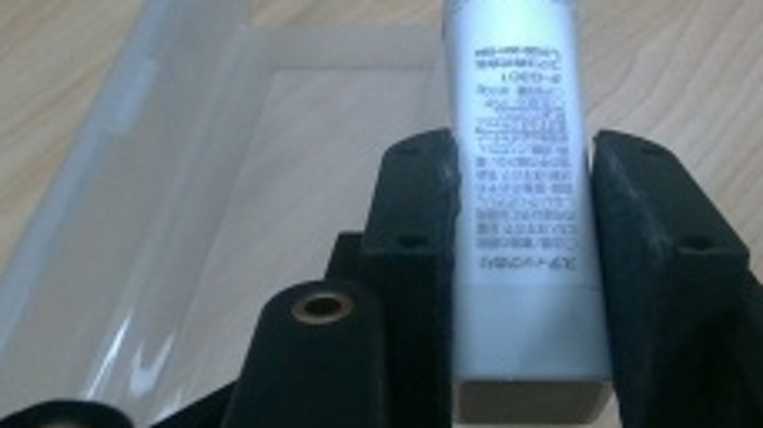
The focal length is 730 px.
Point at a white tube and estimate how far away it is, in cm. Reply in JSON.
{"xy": [530, 329], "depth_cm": 9.0}
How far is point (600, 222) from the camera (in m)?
0.098
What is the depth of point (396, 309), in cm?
7.8
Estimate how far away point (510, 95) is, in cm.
10.9
